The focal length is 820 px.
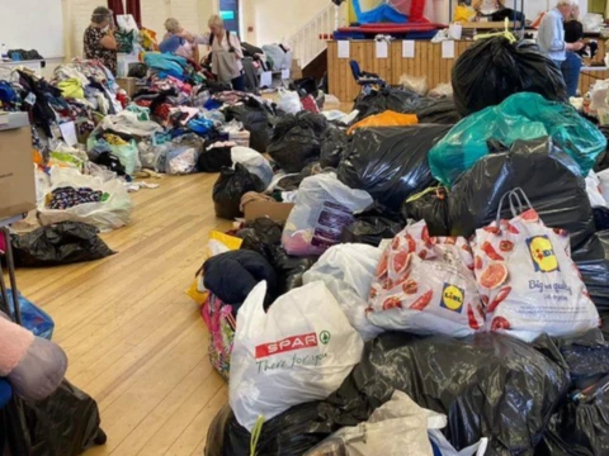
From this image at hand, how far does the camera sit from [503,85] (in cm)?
368

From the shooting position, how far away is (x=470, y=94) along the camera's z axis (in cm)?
375

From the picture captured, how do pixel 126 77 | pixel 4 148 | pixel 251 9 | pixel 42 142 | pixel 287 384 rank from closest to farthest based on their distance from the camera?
pixel 287 384 → pixel 4 148 → pixel 42 142 → pixel 126 77 → pixel 251 9

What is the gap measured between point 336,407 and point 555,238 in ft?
2.44

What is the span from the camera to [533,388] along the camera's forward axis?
6.38 feet

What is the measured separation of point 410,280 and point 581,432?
548 mm

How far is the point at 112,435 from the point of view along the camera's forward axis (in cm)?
247

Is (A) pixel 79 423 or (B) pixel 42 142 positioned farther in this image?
(B) pixel 42 142

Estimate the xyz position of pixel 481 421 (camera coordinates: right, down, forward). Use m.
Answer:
(0.41, 0.44, 1.90)

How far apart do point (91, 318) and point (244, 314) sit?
1.48 meters

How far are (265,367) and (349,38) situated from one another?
10.2 meters

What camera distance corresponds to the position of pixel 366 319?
88.2 inches

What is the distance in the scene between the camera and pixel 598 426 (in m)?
1.96

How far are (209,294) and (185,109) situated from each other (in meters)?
4.78

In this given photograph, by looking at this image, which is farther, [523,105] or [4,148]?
[523,105]

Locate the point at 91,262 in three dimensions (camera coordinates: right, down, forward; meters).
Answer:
(-1.12, 0.18, 4.30)

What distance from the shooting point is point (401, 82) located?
34.2 feet

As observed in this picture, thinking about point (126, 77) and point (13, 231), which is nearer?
point (13, 231)

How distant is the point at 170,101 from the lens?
8087 mm

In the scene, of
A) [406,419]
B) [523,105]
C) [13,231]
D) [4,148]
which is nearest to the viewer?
[406,419]

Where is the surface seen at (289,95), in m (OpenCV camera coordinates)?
(-0.16, -1.42, 8.83)

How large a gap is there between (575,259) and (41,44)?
739cm

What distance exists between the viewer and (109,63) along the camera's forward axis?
330 inches
